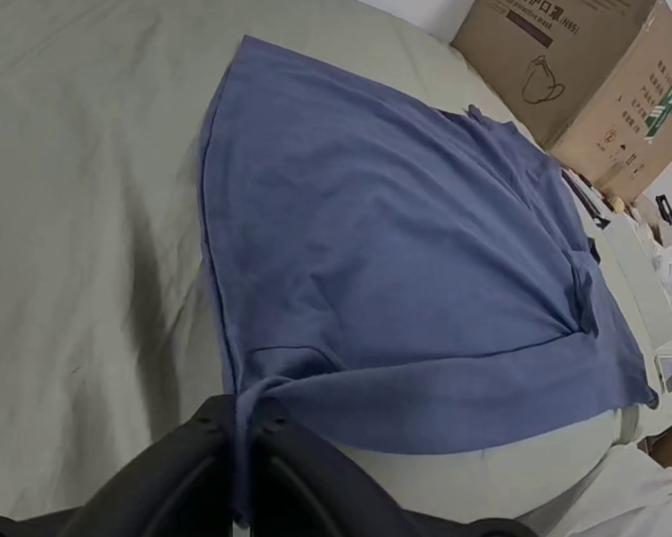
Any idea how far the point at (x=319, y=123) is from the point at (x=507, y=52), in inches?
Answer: Around 34.3 in, point to point.
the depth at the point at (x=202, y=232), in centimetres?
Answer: Approximately 21.9 cm.
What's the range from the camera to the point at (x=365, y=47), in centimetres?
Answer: The camera is 58.6 cm from the point at (x=365, y=47).
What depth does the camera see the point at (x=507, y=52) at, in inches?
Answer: That's 33.8 in.
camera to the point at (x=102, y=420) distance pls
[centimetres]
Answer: I'd estimate 13.8 cm.
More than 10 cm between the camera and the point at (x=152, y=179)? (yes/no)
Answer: yes
